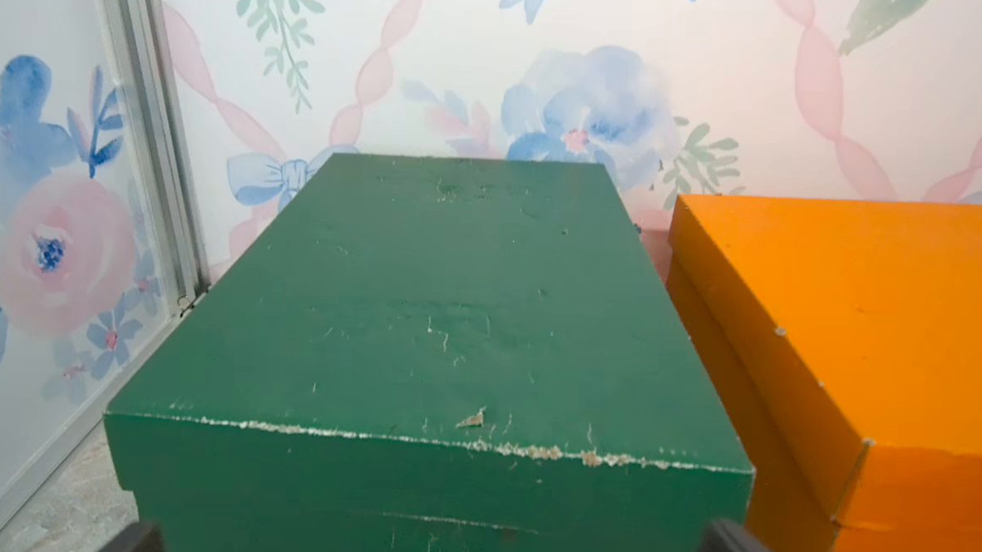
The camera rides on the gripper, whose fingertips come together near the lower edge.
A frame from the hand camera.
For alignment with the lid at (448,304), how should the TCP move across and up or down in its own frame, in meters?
0.007 meters to the right, then 0.076 meters down.
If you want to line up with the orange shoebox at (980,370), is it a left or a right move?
Right.
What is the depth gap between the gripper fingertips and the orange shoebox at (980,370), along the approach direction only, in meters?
0.126 meters.
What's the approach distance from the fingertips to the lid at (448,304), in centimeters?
17.7 centimeters.
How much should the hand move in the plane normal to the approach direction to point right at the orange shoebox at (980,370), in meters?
0.235 meters to the right, then 0.072 meters down.
